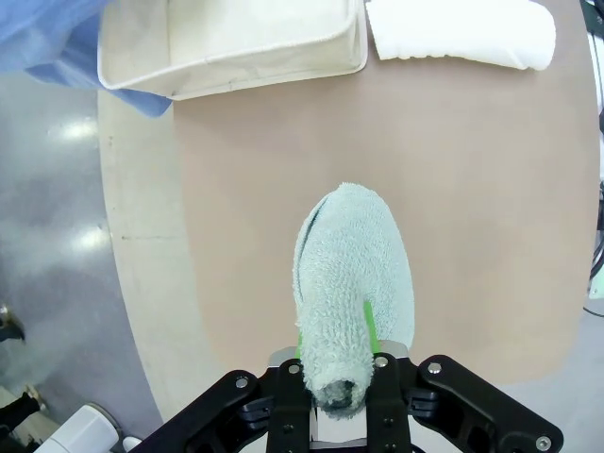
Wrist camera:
From the viewpoint of this photo, the surface at (172, 297) is 1.6 m away.
Measured from the camera, the closer of the surface at (61, 306) and the cone at (351, 284) is the cone at (351, 284).
Looking through the camera, the surface at (451, 45) is about 0.3 m away.
The distance between the lens and the surface at (129, 169) is 1.5 m.
The camera is separated from the surface at (398, 32) by 0.3 m.
The depth at the surface at (38, 321) is 2.0 m.
